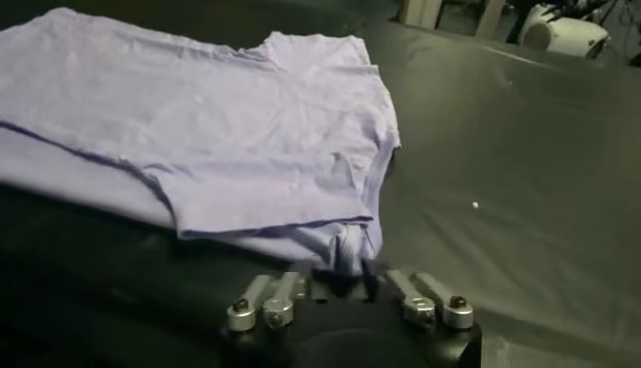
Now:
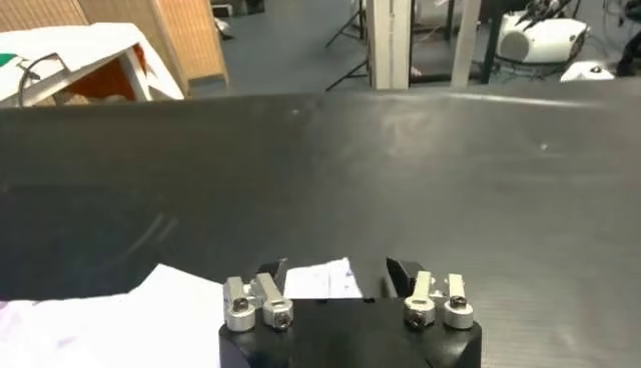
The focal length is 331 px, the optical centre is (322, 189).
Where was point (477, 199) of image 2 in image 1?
[455, 100]
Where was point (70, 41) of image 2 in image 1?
out of view
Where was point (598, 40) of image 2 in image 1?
[615, 52]
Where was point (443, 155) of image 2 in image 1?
[442, 74]
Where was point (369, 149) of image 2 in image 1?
[394, 60]
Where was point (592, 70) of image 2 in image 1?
hidden
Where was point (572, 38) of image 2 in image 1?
[591, 43]
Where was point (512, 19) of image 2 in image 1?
[542, 10]
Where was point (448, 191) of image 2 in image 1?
[439, 93]
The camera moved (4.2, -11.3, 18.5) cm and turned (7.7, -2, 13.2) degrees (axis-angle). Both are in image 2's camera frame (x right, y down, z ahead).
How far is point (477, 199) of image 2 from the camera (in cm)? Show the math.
Match in image 1: (455, 100)
Lens distortion: small
Corrected for the turn = (455, 100) rotated by (-7.7, 2, -13.2) degrees = (445, 117)
Parallax in y = 117 - 199 = -82 px
Pixels from centre = 117 - 189 = -72 px
Depth = (focal length * move down - pixels from centre * move ahead) / parallax = (331 * (-11.3) - (-72) * 18.5) / (-82) = (-3740.3 - (-1332)) / (-82) = -2408.3 / (-82) = 29.4 cm
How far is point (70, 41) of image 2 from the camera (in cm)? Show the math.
Match in image 1: out of view, so can't triangulate
Estimated depth ~ 88.6 cm
